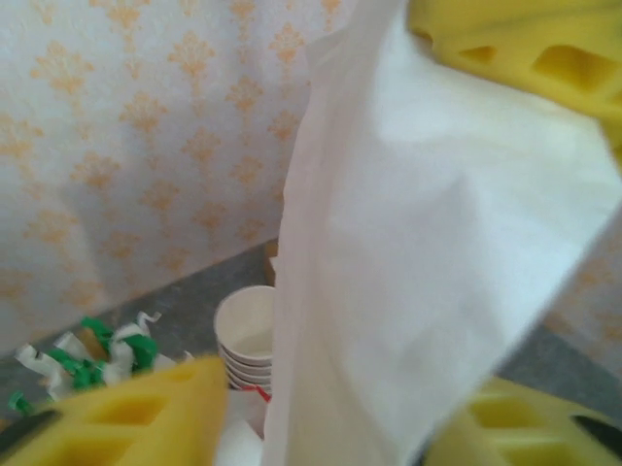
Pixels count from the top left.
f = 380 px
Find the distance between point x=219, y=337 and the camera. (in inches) 14.2 in
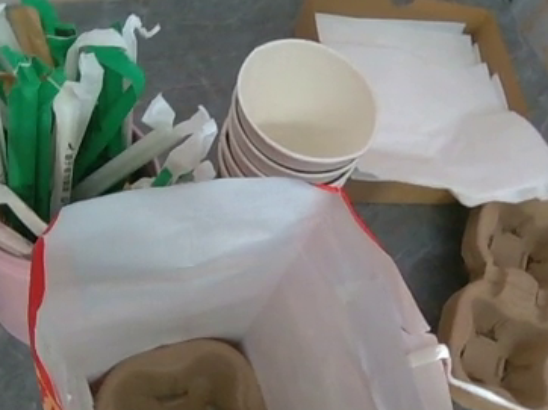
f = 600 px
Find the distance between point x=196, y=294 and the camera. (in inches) 11.1 in
